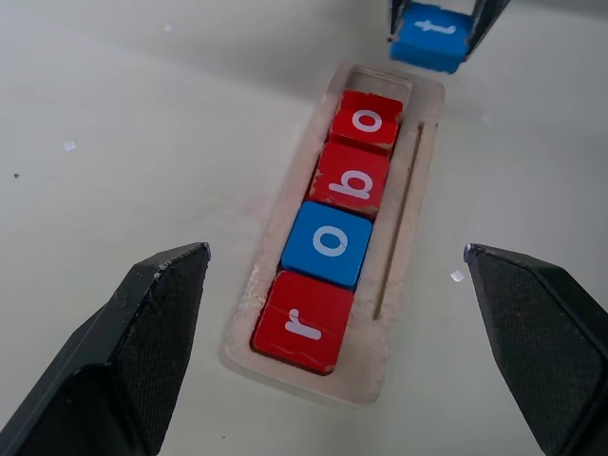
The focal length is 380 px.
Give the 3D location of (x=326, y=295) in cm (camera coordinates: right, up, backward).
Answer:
(0.9, -2.6, -14.3)

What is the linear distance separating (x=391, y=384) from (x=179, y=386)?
89 mm

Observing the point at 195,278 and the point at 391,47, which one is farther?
the point at 391,47

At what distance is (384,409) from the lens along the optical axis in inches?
5.34

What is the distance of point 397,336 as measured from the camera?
0.485 feet

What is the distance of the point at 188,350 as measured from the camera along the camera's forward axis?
86 millimetres

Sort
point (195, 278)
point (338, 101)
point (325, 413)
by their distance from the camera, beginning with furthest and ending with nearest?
point (338, 101) → point (325, 413) → point (195, 278)

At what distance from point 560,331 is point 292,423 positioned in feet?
0.323

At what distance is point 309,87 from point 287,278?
0.371ft

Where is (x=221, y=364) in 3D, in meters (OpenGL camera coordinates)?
(-0.031, -0.051, -0.141)

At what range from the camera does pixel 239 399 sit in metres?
0.136

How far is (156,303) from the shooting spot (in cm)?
7.0

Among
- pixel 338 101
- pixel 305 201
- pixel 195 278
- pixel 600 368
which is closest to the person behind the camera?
pixel 600 368

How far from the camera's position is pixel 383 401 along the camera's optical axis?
137 millimetres

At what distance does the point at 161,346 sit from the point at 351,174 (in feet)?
0.387

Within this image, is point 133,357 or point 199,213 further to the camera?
point 199,213

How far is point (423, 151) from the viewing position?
0.184 meters

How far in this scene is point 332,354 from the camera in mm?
135

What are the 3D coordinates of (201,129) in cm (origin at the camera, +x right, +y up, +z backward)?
(-5.1, 5.0, -18.7)

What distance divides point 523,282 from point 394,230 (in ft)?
0.289

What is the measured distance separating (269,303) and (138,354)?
8.0 centimetres

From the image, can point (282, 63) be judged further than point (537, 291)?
Yes

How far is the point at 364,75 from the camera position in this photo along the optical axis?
20.7 centimetres
